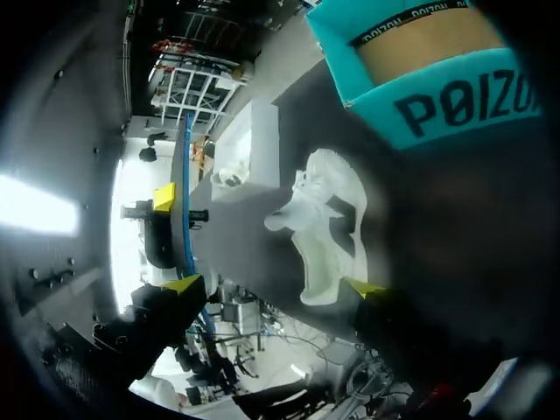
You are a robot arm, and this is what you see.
need distance the spot at pixel <253, 60> to the insole at <317, 254>
Round it.

4.0 m.

need distance the spot at pixel <344, 332> to the spot at pixel <264, 59>
Round it.

3.6 m.

need distance the spot at pixel <286, 232> to the spot at pixel <259, 76>
Round it.

3.1 m.

need distance the spot at pixel <252, 162> to the spot at pixel <170, 134>
Round it.

5.1 m.

does the spot at pixel <286, 232> sit further than 0.29 m away from the lens
(Y/N)

Y.

How far does the camera sit from the spot at pixel <259, 76>? Round it.

2.5 m.

